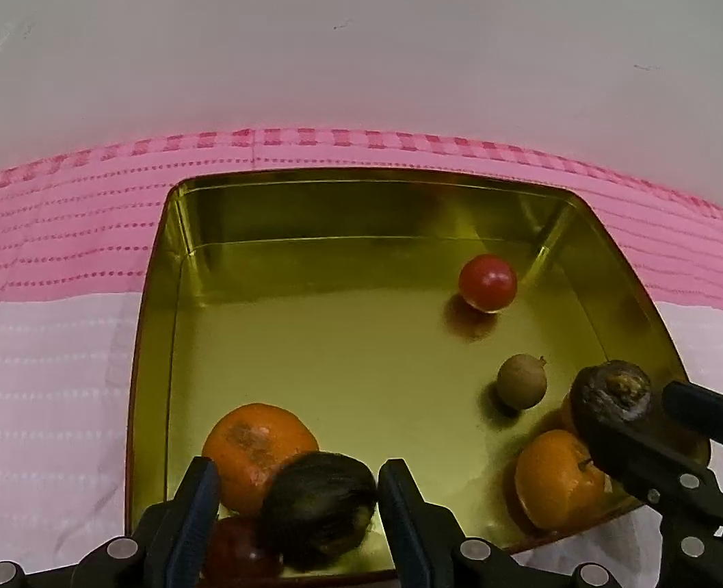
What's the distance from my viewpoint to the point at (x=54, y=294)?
190 millimeters
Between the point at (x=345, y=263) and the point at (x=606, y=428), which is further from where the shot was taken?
the point at (x=345, y=263)
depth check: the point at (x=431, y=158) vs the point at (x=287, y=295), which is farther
the point at (x=431, y=158)
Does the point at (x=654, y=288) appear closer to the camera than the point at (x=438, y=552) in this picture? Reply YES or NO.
NO
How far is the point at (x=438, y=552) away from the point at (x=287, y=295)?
157 millimeters
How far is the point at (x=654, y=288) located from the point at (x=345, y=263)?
244 millimeters
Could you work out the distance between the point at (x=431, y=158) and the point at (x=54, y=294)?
274 millimeters
